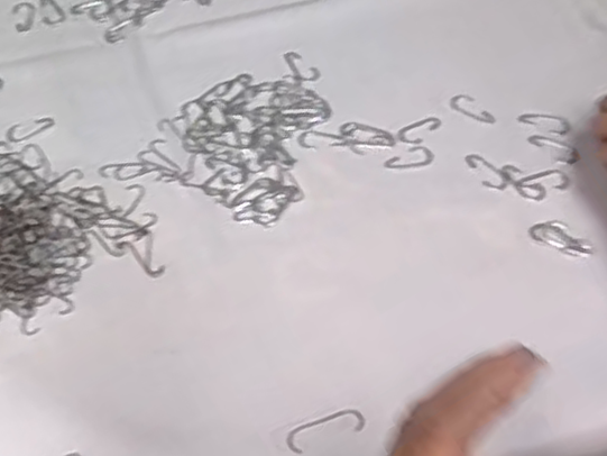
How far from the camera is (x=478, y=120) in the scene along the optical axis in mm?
614

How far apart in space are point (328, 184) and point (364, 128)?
0.061 meters

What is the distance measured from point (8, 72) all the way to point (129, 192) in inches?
6.28

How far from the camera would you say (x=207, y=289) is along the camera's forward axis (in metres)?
0.519

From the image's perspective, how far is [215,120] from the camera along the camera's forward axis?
599 millimetres

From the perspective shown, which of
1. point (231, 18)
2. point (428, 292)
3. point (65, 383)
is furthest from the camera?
point (231, 18)

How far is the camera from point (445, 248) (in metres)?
0.551

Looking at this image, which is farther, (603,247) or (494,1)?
(494,1)

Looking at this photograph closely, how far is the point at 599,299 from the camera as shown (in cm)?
53.4

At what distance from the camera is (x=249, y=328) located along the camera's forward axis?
505mm

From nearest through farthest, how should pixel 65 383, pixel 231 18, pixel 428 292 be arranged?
pixel 65 383 < pixel 428 292 < pixel 231 18

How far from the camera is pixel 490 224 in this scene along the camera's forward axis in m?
0.564

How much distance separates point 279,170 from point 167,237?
100 mm

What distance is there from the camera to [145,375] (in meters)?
0.484

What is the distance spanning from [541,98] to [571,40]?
0.254 ft

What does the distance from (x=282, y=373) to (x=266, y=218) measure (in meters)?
0.121

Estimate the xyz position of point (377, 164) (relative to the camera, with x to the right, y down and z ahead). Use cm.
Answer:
(5.5, -4.8, 58.8)

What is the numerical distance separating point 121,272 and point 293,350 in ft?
0.431

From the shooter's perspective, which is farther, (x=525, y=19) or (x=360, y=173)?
(x=525, y=19)

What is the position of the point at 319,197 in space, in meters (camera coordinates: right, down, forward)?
(0.011, -0.023, 0.569)

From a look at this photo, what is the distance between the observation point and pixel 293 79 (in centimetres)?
62.6

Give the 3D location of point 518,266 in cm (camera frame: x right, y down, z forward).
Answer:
(14.8, 2.7, 54.5)
